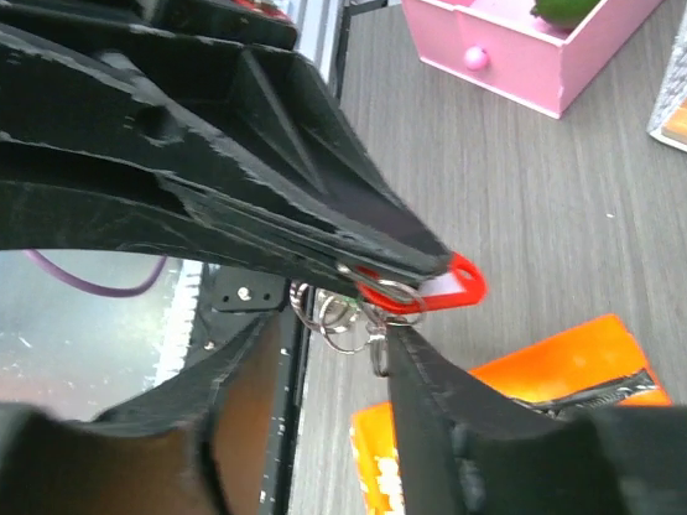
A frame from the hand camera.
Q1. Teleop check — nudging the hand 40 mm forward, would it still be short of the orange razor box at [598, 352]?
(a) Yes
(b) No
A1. (a)

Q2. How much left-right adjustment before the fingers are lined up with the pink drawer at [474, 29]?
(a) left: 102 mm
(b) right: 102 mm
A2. (b)

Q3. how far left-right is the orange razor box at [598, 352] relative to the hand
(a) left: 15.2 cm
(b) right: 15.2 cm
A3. (b)

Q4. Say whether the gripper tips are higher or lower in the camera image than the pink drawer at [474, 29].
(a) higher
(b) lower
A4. (b)

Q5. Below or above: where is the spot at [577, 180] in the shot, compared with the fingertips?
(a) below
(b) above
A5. (b)

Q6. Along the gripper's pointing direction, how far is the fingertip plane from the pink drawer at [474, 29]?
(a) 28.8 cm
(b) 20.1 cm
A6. (a)

